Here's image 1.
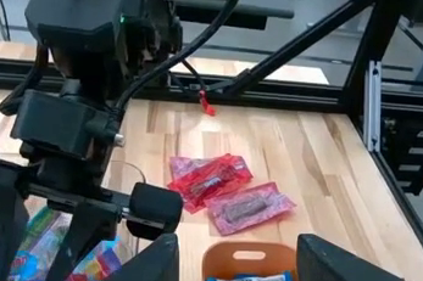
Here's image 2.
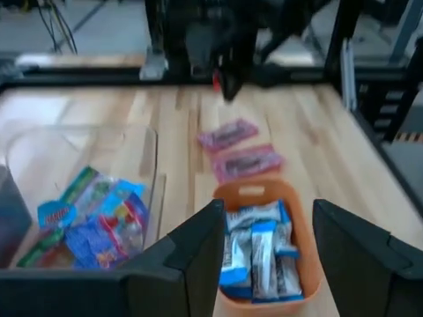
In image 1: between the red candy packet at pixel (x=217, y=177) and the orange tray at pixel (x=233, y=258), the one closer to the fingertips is the orange tray.
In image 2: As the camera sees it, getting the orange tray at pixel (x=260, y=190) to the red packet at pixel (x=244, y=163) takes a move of 1 inch to the left, 1 inch up and 4 inches forward.
